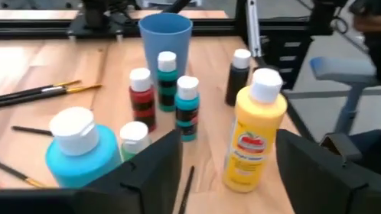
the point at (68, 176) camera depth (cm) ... 17.8
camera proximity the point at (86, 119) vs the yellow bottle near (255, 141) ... point at (86, 119)
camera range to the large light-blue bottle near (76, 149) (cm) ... 17.6
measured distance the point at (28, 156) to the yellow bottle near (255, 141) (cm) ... 30.4
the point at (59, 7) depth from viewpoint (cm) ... 275.7
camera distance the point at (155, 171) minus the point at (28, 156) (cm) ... -27.8
